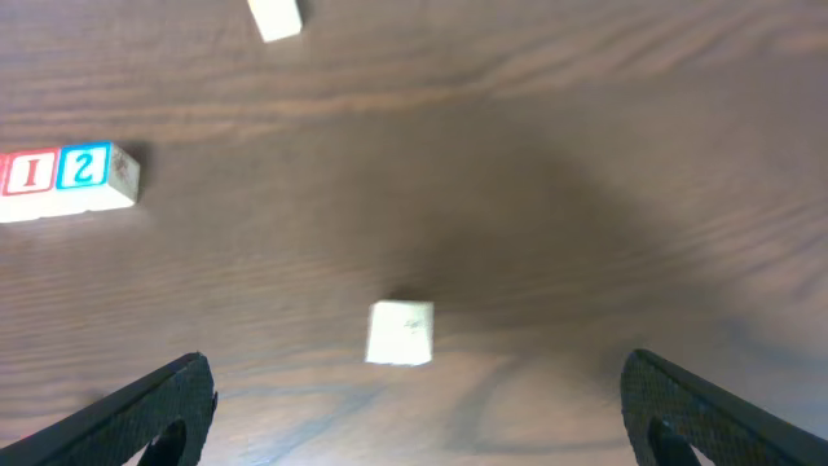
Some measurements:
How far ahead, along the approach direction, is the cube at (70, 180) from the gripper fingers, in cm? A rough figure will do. 16
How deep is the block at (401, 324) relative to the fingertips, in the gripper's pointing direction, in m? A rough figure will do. 0.11
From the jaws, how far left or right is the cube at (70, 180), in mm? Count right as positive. -201
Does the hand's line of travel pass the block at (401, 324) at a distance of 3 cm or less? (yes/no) no
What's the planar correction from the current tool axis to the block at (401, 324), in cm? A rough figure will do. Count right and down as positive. -1, 6
